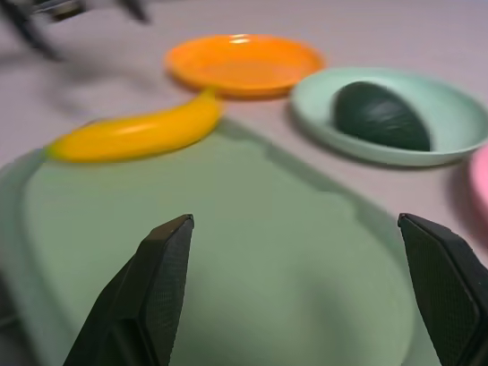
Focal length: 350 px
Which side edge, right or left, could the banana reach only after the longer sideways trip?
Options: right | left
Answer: right
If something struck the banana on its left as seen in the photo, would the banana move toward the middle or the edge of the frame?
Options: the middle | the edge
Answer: the middle
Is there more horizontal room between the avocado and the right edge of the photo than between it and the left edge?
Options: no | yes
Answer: no
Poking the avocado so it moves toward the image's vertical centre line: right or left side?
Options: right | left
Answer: right
